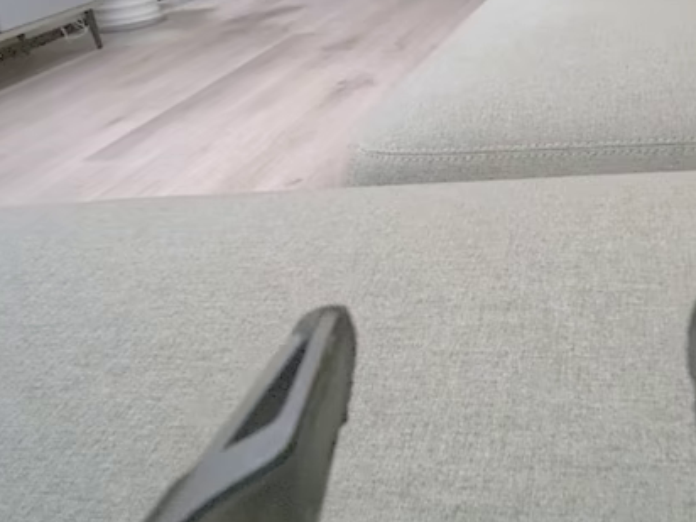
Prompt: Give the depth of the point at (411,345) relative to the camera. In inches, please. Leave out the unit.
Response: 12.2

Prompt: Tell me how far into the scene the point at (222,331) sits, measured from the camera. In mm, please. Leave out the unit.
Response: 348

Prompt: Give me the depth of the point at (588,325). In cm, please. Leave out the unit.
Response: 29.7

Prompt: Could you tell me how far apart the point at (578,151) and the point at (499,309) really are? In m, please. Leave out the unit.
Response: 0.332

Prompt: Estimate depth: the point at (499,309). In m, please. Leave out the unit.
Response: 0.318

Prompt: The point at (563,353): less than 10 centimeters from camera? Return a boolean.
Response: False

